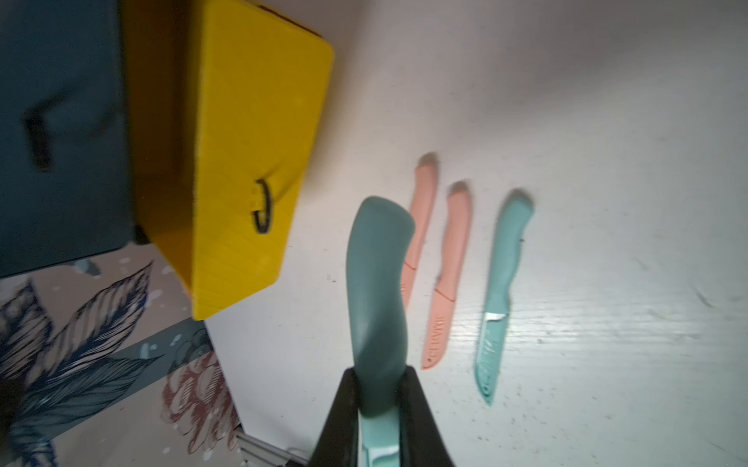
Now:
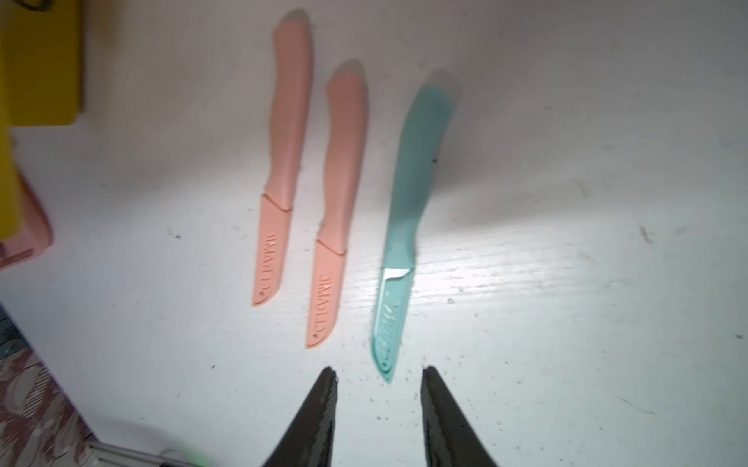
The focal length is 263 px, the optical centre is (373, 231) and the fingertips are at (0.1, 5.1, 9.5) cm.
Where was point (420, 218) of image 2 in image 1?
[512, 278]
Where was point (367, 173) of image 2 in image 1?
[471, 246]
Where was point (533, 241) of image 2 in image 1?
[606, 300]
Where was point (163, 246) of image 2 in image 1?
[322, 286]
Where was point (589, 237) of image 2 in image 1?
[654, 299]
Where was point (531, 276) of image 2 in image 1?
[608, 326]
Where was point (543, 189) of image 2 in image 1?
[609, 263]
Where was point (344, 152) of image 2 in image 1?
[456, 234]
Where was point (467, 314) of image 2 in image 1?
[555, 353]
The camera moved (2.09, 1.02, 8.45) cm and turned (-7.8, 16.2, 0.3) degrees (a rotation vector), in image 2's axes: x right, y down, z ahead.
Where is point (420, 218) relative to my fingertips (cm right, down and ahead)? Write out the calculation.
Match in image 1: (512, 278)
Lens distortion: small, but non-square pixels can throw off triangulation
Estimated depth ≈ 13.9 cm
Right of the camera = (x - centre x) × depth / focal length = (420 - 373) × 13.9 / 263 = 2.5 cm
Down from the camera = (y - centre y) × depth / focal length = (218 - 231) × 13.9 / 263 = -0.7 cm
From the fingertips = (right, down, depth) - fingertips = (2.5, -0.7, 13.9) - (0.1, 5.1, 9.5) = (2.4, -5.8, 4.4) cm
Between the fingers? no
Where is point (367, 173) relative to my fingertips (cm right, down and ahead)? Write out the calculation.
Match in image 1: (471, 246)
Lens distortion: small, but non-square pixels can throw off triangulation
Estimated depth ≈ 14.1 cm
Right of the camera ≈ -0.3 cm
Down from the camera ≈ -2.9 cm
From the fingertips = (right, down, depth) - fingertips = (-0.3, -2.9, 14.1) - (0.1, 5.1, 9.5) = (-0.4, -8.0, 4.6) cm
Between the fingers? no
